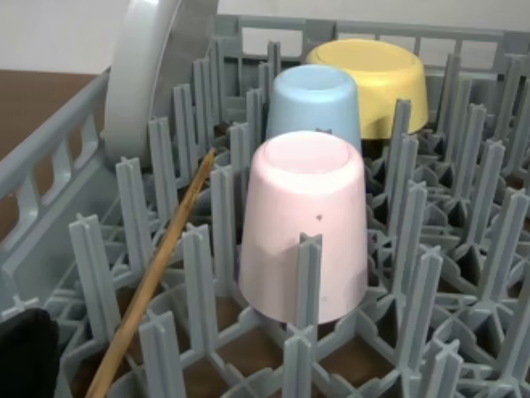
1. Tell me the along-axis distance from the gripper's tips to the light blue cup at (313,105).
approximately 9.5 inches
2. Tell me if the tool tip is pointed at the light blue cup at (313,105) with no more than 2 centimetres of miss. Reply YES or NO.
NO
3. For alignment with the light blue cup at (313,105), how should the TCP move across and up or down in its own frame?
right 0.2 inches and down 1.7 inches
